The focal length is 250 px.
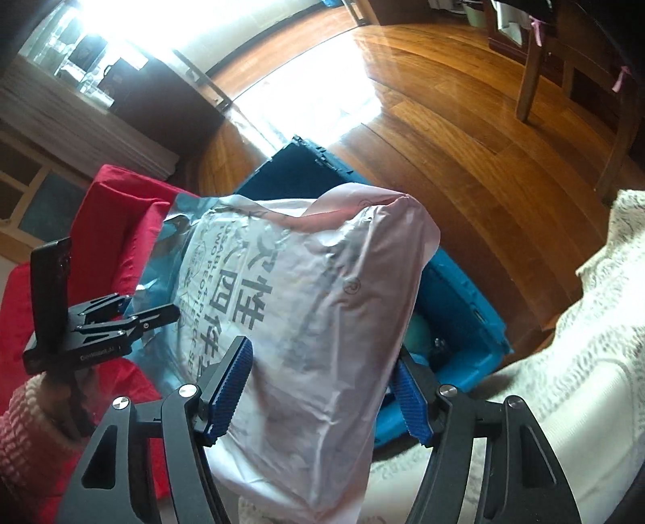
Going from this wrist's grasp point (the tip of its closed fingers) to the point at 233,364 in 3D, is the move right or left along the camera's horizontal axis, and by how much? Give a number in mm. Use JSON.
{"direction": "left", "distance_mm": 37}

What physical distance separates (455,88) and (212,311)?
44.77 inches

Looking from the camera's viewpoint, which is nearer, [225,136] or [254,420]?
[254,420]

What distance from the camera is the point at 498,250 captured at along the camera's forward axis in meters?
0.498

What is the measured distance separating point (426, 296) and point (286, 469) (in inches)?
15.06

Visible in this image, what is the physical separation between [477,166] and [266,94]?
55.88 inches

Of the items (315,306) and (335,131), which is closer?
(315,306)

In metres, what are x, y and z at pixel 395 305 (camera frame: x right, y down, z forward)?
(0.033, 0.013, 0.103)

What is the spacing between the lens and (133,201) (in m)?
0.550

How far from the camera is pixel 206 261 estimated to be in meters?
0.193

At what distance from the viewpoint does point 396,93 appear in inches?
31.70

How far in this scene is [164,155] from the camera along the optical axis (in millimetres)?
1425

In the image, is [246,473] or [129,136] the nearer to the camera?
[246,473]

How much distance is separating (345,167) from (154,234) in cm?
50.8

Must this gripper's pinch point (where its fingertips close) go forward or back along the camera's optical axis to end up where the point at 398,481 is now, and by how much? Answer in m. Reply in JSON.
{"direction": "forward", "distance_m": 0.030}

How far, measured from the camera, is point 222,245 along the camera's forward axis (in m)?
0.182

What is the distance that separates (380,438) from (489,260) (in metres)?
0.485

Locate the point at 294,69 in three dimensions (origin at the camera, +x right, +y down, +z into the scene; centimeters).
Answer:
(-16.8, -147.0, 131.7)

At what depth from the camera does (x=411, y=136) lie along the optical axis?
71.0 cm

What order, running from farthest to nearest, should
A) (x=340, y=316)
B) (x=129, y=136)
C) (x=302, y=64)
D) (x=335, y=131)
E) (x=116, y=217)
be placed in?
(x=302, y=64) → (x=129, y=136) → (x=335, y=131) → (x=116, y=217) → (x=340, y=316)

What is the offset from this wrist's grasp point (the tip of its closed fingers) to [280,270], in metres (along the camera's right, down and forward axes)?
(-0.021, -0.039, 0.003)

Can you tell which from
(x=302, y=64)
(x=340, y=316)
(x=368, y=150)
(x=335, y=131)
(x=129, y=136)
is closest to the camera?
(x=340, y=316)

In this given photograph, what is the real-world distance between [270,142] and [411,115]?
66.3 centimetres

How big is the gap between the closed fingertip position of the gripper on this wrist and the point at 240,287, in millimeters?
61

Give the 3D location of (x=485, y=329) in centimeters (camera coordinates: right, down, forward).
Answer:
(19.3, 6.2, 23.7)

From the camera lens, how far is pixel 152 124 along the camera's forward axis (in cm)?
121.0

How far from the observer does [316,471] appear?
0.096 m
